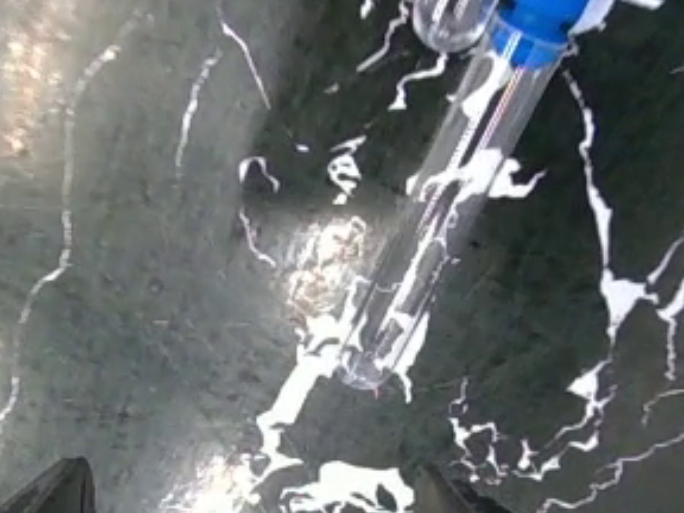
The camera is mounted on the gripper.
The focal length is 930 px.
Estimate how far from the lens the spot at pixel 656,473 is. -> That's 19.3 cm.
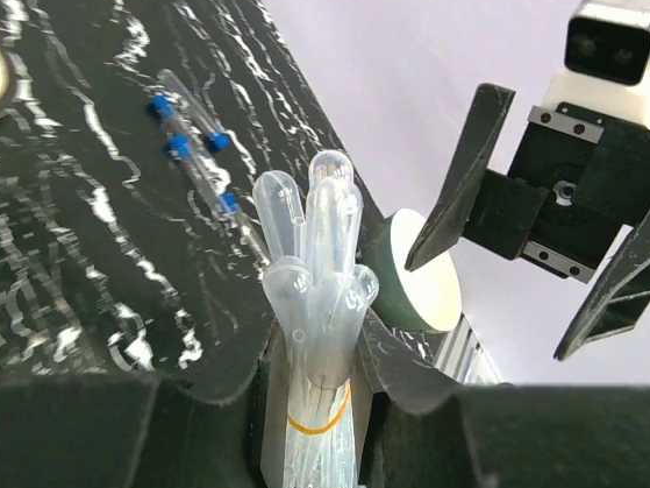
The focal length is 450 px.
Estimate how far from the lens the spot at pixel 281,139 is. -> That's 53.9 cm.
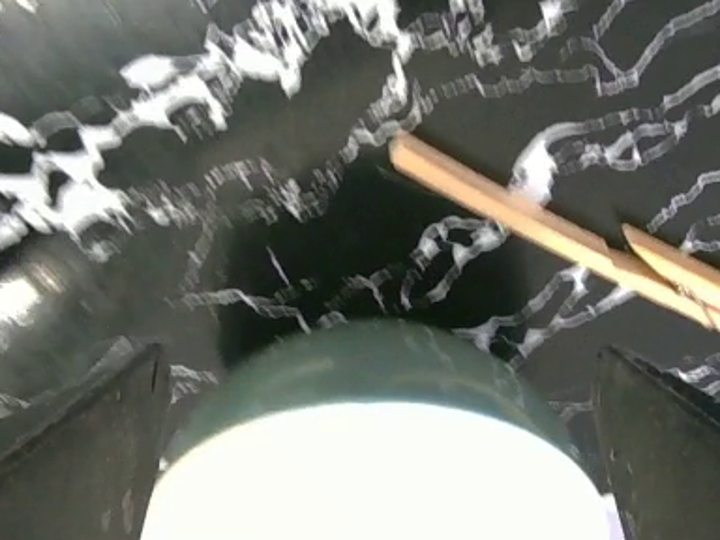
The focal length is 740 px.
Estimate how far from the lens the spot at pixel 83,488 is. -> That's 10.5 cm.
